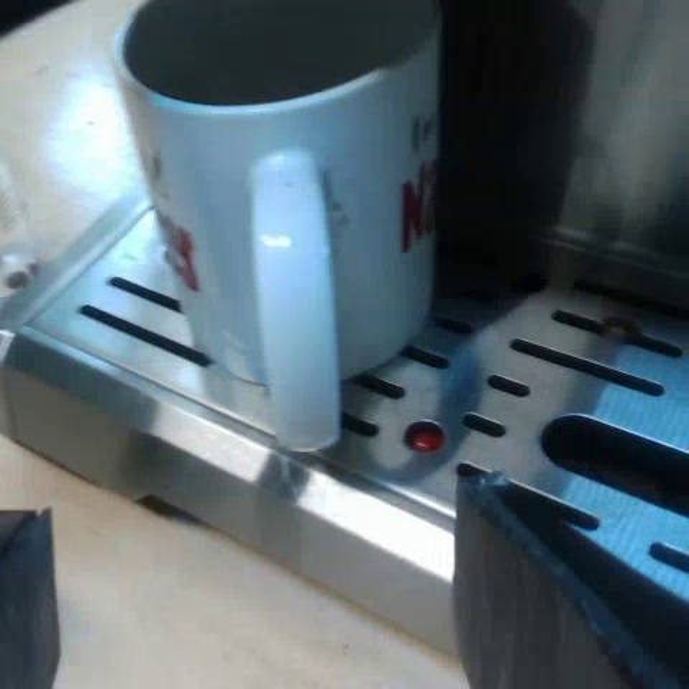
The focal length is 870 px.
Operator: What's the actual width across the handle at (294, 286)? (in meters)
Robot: 0.016 meters
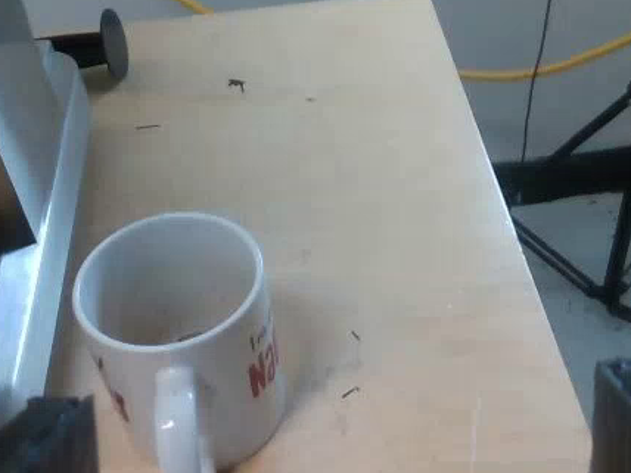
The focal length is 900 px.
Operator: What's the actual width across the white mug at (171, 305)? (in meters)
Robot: 0.075 meters
